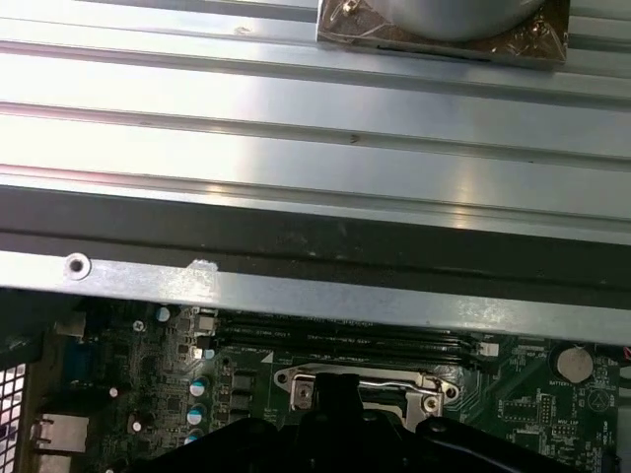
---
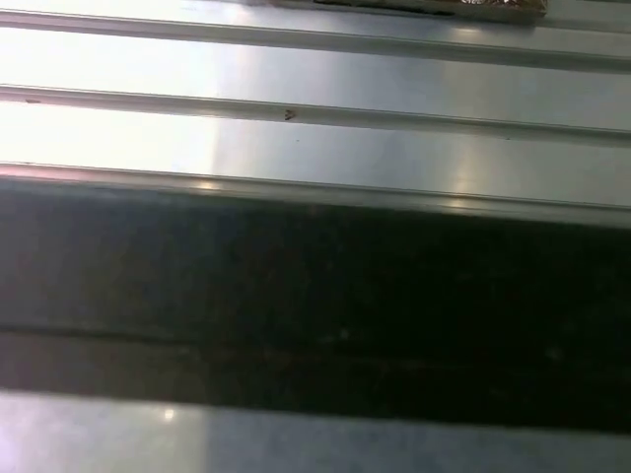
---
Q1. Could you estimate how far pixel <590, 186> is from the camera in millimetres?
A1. About 200 millimeters from the camera.

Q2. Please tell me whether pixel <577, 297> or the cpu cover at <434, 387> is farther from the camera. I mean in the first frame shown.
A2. The cpu cover at <434, 387> is further.

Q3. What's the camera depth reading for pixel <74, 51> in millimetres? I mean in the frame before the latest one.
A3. Roughly 248 millimeters.

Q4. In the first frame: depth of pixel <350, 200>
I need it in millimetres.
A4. Maybe 251 millimeters.

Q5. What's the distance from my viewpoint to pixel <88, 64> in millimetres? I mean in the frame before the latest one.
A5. It's 248 millimeters away.

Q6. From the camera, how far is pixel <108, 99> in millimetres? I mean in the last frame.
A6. That's 202 millimeters.

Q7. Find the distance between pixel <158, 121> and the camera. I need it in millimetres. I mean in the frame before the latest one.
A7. Estimated at 249 millimeters.

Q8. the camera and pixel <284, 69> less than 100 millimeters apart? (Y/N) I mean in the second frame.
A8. N

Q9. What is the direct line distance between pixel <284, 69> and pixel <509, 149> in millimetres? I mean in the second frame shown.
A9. They're about 124 millimeters apart.

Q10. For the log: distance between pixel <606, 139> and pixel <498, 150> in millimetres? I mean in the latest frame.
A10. Somewhere around 59 millimeters.

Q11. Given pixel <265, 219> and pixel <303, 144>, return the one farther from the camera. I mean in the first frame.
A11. I think pixel <303, 144>.

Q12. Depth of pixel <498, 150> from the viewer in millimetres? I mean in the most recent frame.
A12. 202 millimeters or so.

